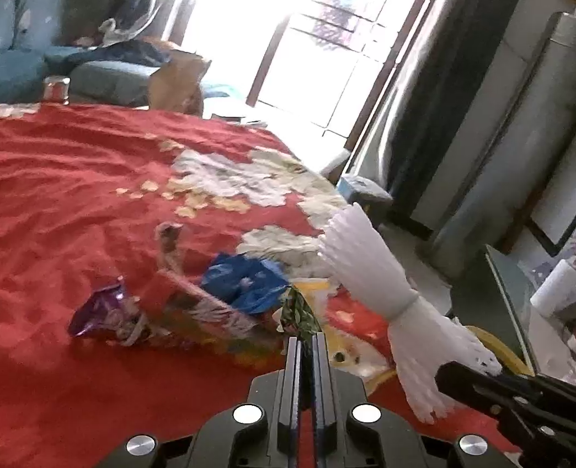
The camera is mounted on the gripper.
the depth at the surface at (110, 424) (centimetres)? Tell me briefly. Depth: 14.4 cm.
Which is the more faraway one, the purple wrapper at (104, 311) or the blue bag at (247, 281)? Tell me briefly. The blue bag, by depth.
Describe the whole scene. Several crumpled, wrapper-like items in different colours are gathered on a red surface with a pale pattern on part of it. Dark gripper parts reach in from the bottom and right edges, and a crumpled white item is near the right-hand part. Bright light comes from the background.
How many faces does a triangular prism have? Five faces.
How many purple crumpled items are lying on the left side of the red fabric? There is one purple crumpled item.
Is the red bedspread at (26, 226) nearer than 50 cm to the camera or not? Yes
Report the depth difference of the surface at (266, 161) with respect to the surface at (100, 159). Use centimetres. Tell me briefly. The surface at (266, 161) sits 18.1 cm further back.
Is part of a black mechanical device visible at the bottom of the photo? Yes, it is.
